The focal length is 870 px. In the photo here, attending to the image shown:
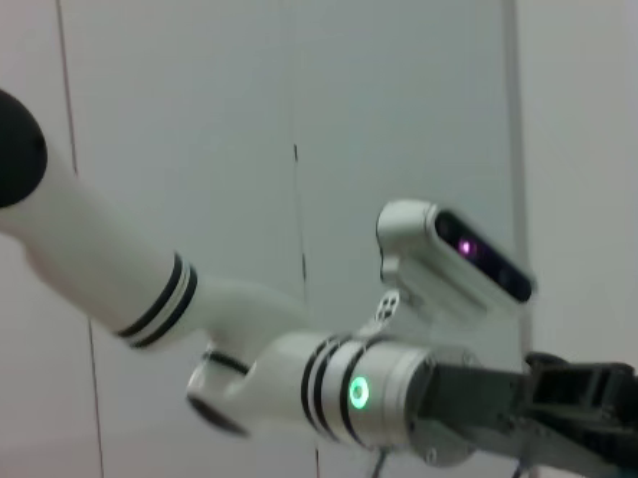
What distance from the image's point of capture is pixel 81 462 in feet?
5.086

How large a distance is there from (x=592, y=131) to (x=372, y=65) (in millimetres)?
452

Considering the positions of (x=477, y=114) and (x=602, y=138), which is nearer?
(x=602, y=138)

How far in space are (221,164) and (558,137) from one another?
565 mm

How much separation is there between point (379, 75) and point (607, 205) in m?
0.506

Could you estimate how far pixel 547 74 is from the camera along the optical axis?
51.45 inches

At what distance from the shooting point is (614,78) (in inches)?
42.52

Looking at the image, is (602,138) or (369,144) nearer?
(602,138)

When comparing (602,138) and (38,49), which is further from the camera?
(38,49)

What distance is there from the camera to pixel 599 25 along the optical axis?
111.5 cm

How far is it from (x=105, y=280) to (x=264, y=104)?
101.8 cm

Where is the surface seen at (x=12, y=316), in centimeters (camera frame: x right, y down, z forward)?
(-52.4, 13.3, 152.6)

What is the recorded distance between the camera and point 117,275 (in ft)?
1.673

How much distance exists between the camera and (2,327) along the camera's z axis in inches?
60.13

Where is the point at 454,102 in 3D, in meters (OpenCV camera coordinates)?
(0.231, -0.233, 1.488)

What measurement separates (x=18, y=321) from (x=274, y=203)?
48.4 cm

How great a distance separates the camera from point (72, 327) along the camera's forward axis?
152.9cm

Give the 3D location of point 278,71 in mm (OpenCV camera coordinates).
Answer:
(-68, -284, 1488)

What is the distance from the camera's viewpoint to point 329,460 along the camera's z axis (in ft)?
5.111

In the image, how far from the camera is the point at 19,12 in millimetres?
1482

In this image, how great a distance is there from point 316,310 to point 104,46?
567mm
